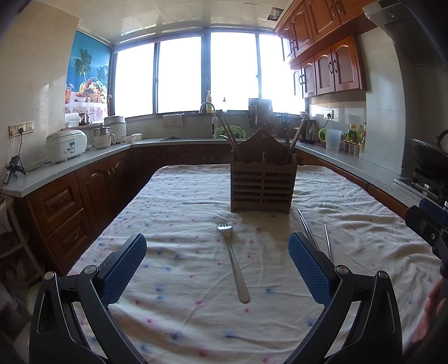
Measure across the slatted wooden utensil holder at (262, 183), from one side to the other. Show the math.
Physical size ~ 14.2 cm
Edges: (230, 170), (296, 172)
Apparent size = sqrt((296 - 230)**2 + (172 - 170)**2) = 66 px
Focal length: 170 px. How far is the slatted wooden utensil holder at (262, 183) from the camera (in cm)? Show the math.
Depth = focal length * physical size / apparent size = 170 * 14.2 / 66 = 36.6 cm
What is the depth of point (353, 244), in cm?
23.8
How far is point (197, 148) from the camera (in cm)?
140.0
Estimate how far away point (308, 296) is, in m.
0.17
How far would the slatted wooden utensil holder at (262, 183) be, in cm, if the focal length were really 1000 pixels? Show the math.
Depth = focal length * physical size / apparent size = 1000 * 14.2 / 66 = 215.2 cm
